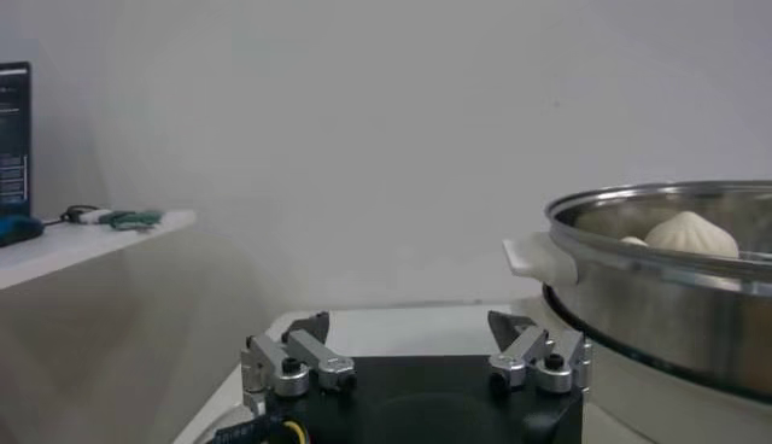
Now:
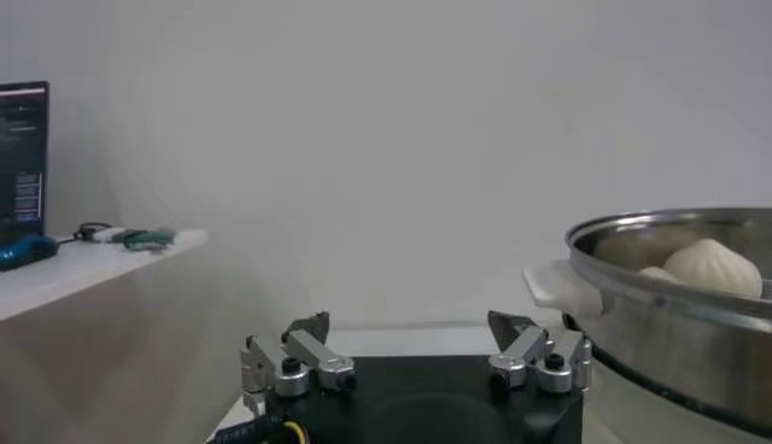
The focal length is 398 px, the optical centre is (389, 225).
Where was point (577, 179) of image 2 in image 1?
[564, 157]
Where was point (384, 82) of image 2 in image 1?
[371, 61]
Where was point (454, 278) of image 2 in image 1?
[443, 257]
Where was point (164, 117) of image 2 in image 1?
[150, 98]
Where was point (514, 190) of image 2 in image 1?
[502, 169]
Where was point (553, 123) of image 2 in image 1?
[540, 102]
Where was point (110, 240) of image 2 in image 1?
[97, 222]
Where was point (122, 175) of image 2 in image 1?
[109, 157]
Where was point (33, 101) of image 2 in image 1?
[15, 82]
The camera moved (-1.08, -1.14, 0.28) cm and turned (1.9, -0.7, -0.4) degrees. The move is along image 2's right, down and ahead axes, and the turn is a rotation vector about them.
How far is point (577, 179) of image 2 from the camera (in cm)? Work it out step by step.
Match in image 1: (564, 157)
Lens distortion: small
Without the rotation = (564, 157) rotated by (-1.9, 0.7, 0.4) degrees = (569, 171)
Shift in x = 569 - 577 = -8 px, too small to triangulate
Depth by eye: about 62.4 cm
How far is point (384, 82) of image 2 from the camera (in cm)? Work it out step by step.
Match in image 1: (371, 61)
Lens distortion: small
Without the rotation = (371, 61) rotated by (-1.9, 0.7, 0.4) degrees = (377, 76)
Shift in x = 377 - 384 = -7 px, too small to triangulate
Depth by eye: about 63.0 cm
